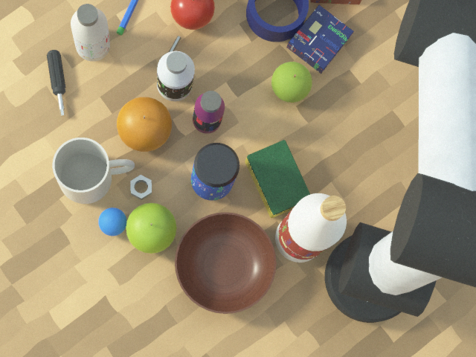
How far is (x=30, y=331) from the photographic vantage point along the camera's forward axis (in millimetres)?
1505

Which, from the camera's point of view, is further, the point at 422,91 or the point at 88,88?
the point at 88,88

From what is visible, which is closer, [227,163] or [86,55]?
[227,163]

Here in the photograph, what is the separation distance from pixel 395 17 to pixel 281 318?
0.524 metres

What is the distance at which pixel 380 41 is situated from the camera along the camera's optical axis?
5.373ft

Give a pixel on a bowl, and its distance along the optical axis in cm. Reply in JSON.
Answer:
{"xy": [225, 262], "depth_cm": 154.5}

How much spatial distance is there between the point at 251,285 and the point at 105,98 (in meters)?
0.370

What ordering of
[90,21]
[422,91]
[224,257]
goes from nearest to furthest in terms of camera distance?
[422,91]
[90,21]
[224,257]

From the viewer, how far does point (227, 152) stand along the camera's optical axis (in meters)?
1.457

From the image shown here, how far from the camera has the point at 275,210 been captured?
1530 millimetres

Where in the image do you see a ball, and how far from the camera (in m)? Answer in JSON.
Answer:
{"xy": [112, 222], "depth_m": 1.503}

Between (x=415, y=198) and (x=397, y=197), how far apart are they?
0.482 m

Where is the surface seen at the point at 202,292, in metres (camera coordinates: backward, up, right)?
(-1.525, -0.172, -0.053)

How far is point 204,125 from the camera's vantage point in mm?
1533

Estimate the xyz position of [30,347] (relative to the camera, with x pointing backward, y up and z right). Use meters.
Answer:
(-1.501, -0.251, -0.309)

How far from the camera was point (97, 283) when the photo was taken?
5.009 feet

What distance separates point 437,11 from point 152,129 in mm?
480

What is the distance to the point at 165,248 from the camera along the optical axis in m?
1.505

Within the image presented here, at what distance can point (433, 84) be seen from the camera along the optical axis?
1.200m
